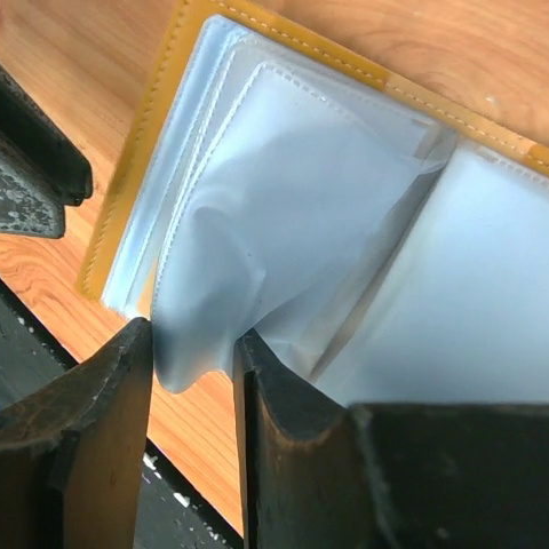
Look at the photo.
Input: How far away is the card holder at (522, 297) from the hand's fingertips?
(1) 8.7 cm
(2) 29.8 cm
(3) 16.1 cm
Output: 1
